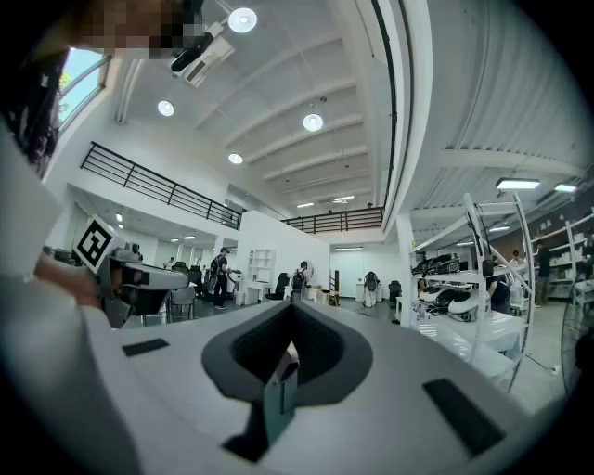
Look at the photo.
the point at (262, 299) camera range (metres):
4.25
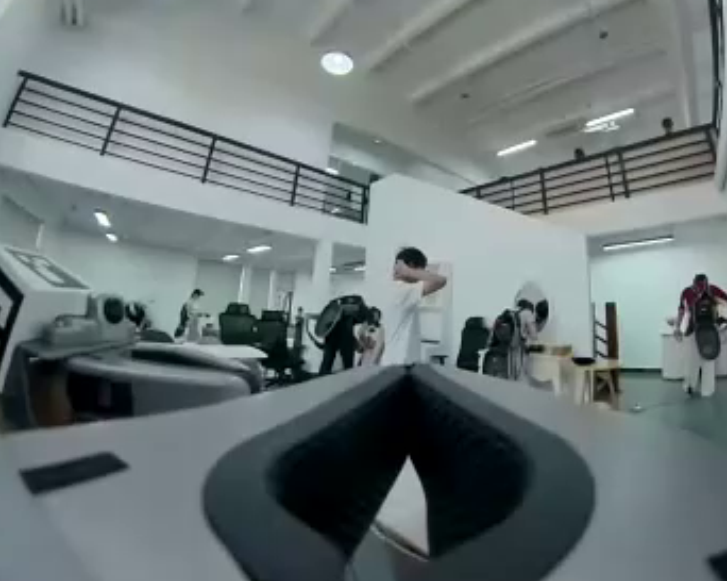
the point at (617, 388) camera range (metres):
3.97
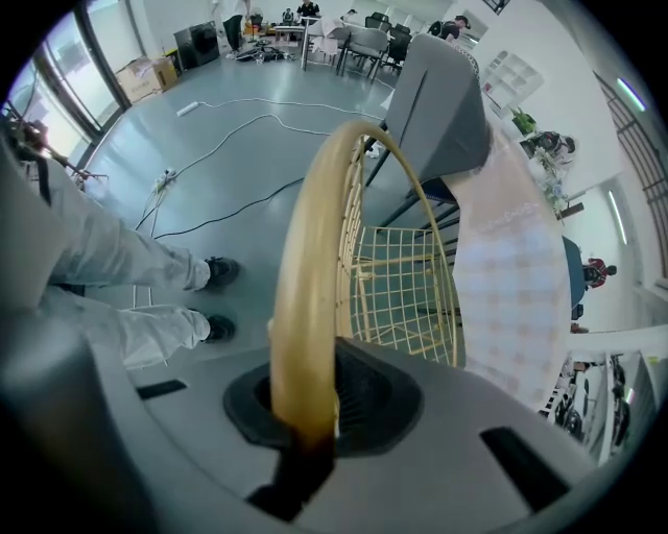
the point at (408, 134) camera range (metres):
0.40
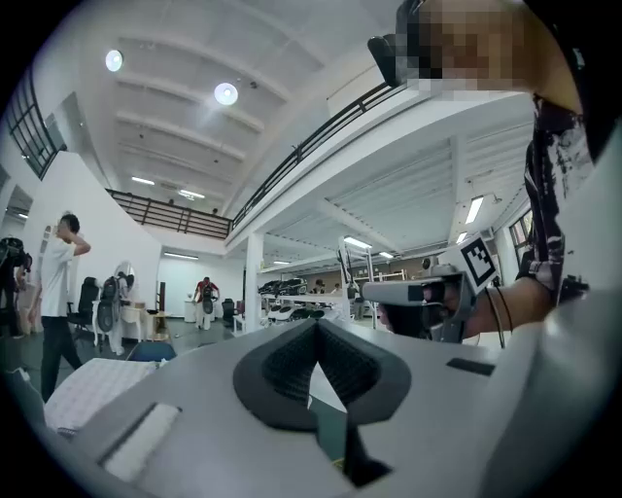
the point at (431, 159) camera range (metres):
1.43
